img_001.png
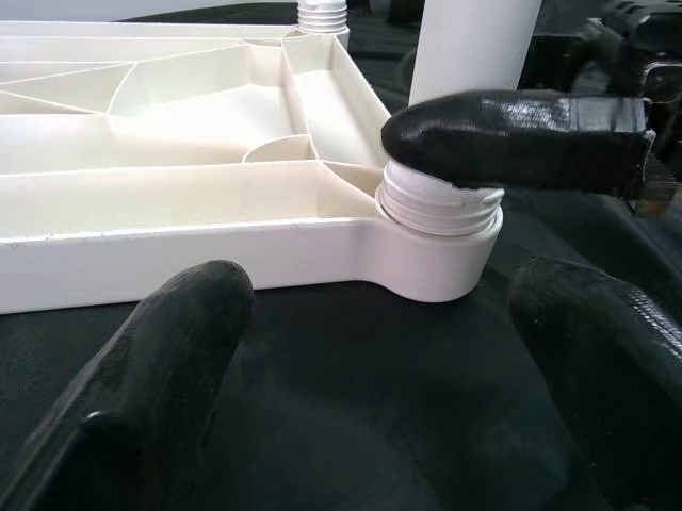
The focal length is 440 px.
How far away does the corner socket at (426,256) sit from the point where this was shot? Approx. 14.3 cm
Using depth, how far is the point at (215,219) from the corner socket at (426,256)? Approx. 7.4 cm
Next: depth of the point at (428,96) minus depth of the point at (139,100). Approx. -12.8 cm
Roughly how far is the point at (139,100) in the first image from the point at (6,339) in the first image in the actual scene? Approx. 16.3 cm
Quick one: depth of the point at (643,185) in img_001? Approx. 10.2 cm
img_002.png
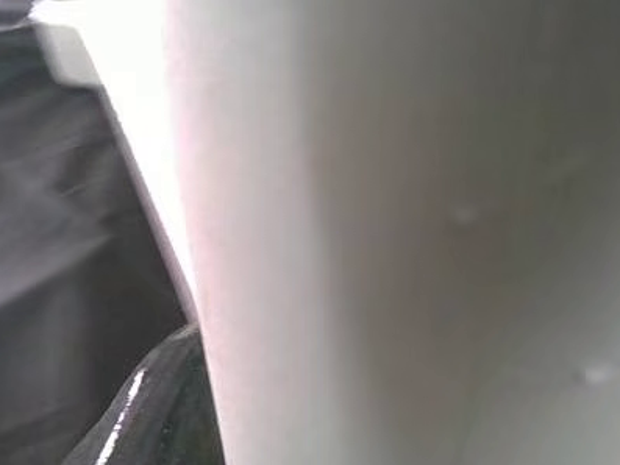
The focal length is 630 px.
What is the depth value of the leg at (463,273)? Approx. 4.8 cm
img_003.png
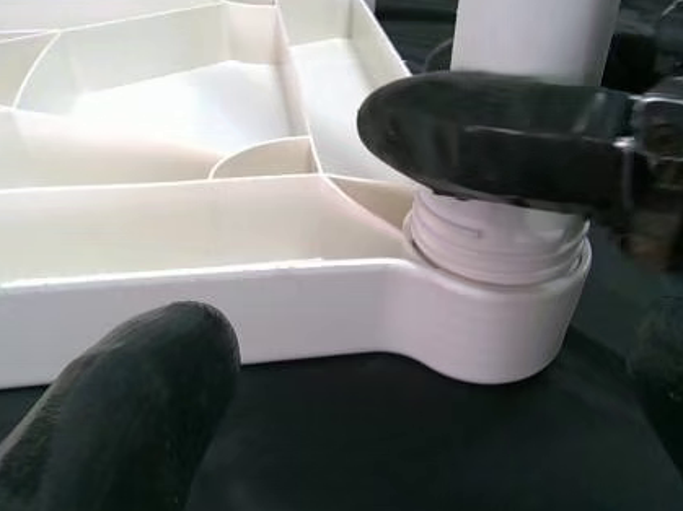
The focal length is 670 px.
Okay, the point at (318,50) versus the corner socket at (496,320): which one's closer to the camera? The corner socket at (496,320)
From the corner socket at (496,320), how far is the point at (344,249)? Approx. 4.2 cm
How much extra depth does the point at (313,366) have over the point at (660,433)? Approx. 8.7 cm
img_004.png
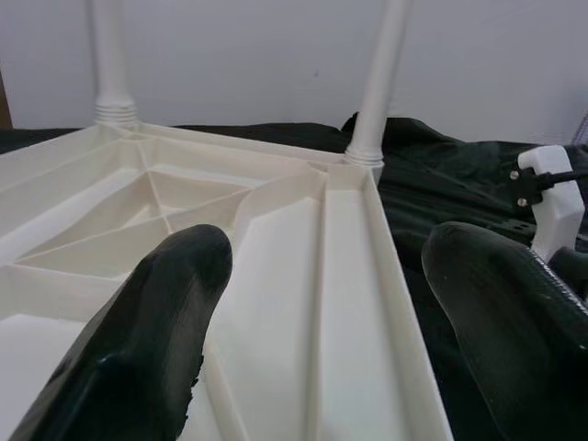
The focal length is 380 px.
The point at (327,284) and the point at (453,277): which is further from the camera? The point at (327,284)
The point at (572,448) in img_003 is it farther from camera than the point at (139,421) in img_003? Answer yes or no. Yes
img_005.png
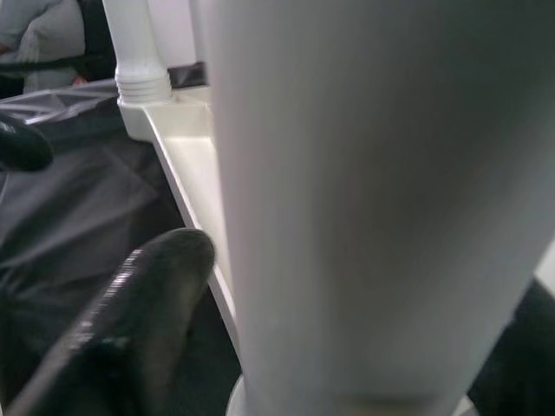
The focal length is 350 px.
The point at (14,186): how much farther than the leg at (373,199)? Approx. 22.3 cm
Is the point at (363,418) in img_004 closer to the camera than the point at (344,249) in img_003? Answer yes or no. Yes
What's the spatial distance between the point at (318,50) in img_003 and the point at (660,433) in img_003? Approx. 28.7 cm
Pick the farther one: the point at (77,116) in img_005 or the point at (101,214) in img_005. The point at (77,116) in img_005
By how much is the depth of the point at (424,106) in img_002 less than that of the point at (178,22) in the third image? 26.2 cm
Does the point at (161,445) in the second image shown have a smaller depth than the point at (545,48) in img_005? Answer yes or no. No
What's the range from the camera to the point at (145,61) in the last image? Approx. 34.9 cm
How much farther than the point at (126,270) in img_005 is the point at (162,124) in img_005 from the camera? Approx. 26.7 cm
